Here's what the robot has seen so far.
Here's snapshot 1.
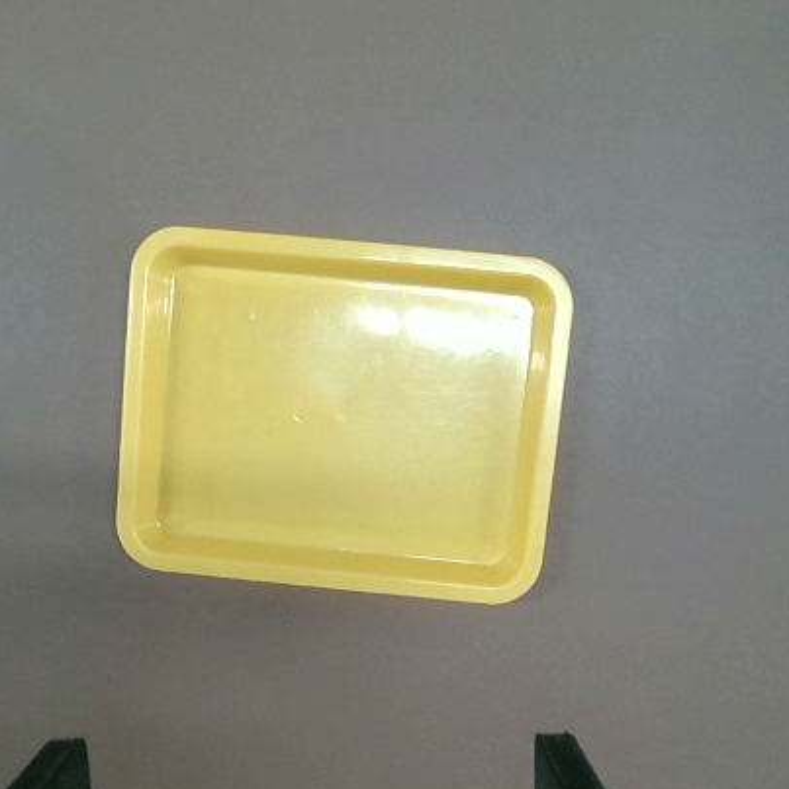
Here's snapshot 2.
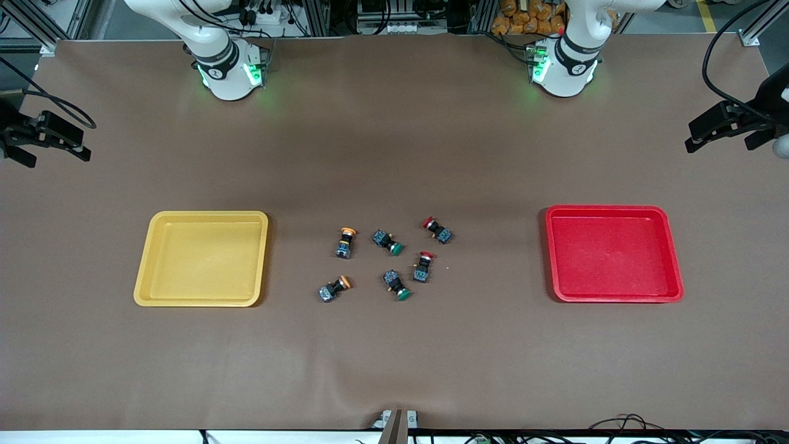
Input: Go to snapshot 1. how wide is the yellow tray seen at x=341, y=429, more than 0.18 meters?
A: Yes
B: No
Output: A
